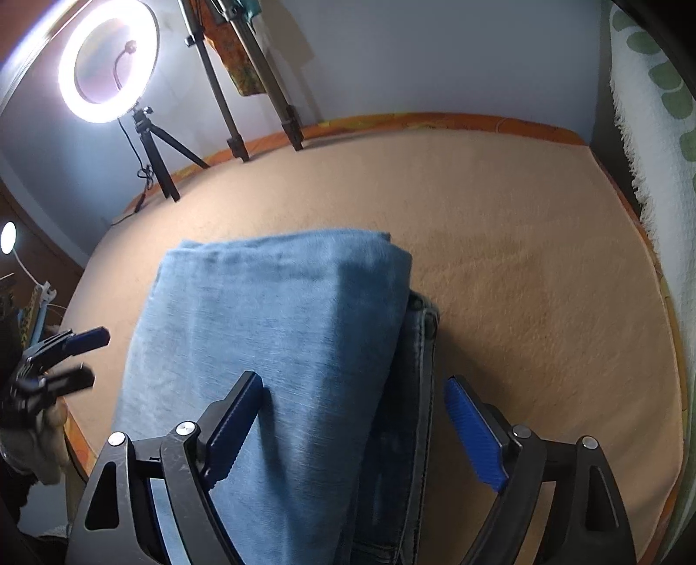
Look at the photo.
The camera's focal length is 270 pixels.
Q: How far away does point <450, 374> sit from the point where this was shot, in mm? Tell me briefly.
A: Point <450, 374> appears at a camera distance of 152 millimetres.
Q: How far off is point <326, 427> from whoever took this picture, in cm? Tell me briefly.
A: Point <326, 427> is at a depth of 9.5 centimetres.
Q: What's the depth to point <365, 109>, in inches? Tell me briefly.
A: In camera coordinates, point <365, 109> has a depth of 14.5 inches.
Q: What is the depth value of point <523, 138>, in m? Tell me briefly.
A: The distance between the lens and point <523, 138> is 0.260 metres.
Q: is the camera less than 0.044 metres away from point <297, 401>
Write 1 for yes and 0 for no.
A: 0
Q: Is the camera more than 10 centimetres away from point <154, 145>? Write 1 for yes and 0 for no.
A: 1
